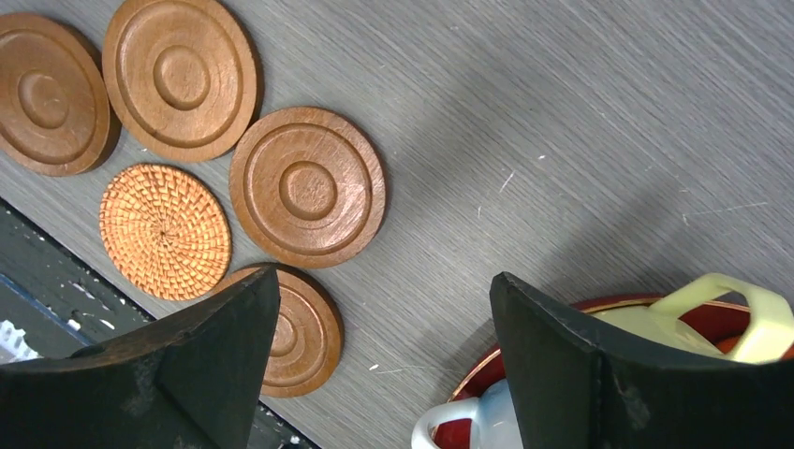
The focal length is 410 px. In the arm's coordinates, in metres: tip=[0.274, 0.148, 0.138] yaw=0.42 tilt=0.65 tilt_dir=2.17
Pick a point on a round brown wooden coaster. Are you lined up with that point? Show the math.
Round brown wooden coaster: pixel (307, 186)
Going straight down, the gripper lands at: (413, 212)
Error right in the image ≈ -0.070 m
Error up in the image ≈ 0.017 m
Image right, in the arm's axes = (cos(yaw), sin(yaw)) = (cos(0.42), sin(0.42)) = (0.913, 0.408)
Image up, in the arm's axes = (-sin(yaw), cos(yaw)) = (-0.408, 0.913)
Move = error right × image right + error up × image up = -0.070 × (0.913, 0.408) + 0.017 × (-0.408, 0.913) = (-0.071, -0.013) m
Goal = tip + move = (0.274, 0.148) + (-0.071, -0.013) = (0.203, 0.135) m
Length of the move = √((-0.071)² + (-0.013)²) = 0.072 m
Lined up (within 0.02 m)? 0.072 ≥ 0.02, so no
